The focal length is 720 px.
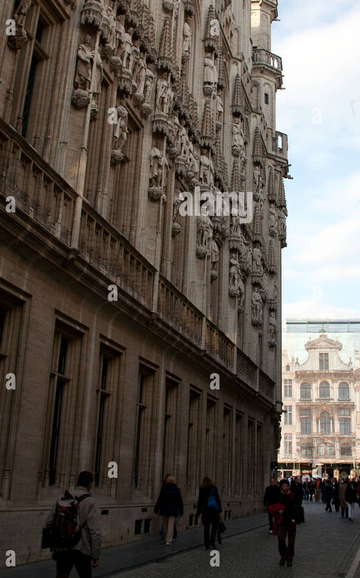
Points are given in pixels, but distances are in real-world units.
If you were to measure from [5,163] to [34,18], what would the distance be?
4253mm

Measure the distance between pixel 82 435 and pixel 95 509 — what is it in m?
7.60

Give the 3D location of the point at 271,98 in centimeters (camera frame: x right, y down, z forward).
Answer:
(685, -1433, 5346)

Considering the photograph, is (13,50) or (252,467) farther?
(252,467)

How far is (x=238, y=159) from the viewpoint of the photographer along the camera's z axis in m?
36.0

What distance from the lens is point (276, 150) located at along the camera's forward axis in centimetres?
5160

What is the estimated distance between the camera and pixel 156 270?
21.3 meters

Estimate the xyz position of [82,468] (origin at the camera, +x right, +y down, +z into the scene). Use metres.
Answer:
(-2.01, 3.71, 15.52)

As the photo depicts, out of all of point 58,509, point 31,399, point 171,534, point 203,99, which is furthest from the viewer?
point 203,99

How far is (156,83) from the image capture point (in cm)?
2242

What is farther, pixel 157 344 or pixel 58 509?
pixel 157 344

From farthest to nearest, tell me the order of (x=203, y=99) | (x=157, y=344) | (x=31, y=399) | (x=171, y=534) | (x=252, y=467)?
(x=252, y=467)
(x=203, y=99)
(x=157, y=344)
(x=171, y=534)
(x=31, y=399)

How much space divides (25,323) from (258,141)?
32654mm

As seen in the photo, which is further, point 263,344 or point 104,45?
point 263,344

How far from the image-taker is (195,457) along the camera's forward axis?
26267 millimetres

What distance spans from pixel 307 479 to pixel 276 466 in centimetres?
2710

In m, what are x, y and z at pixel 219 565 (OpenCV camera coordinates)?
(0.79, 5.45, 14.76)

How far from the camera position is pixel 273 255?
154ft

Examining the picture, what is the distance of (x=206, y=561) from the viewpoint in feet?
50.5

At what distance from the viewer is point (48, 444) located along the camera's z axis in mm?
14652

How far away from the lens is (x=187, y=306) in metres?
25.4

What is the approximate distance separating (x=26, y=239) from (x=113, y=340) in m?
5.49

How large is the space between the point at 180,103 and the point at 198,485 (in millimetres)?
13579
